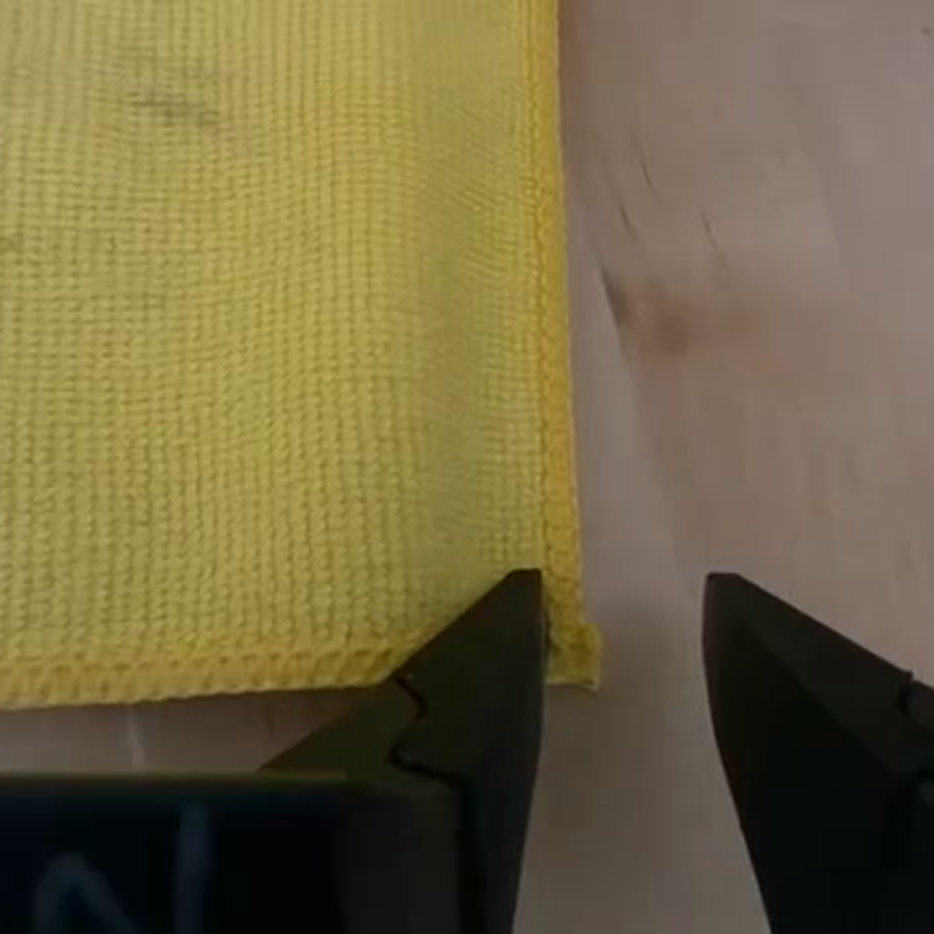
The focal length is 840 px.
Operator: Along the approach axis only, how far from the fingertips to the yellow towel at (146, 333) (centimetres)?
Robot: Approximately 1.2 centimeters.
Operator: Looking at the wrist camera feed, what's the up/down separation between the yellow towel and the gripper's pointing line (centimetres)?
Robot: Up by 3.5 centimeters.
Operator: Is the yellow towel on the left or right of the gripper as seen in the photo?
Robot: Left.
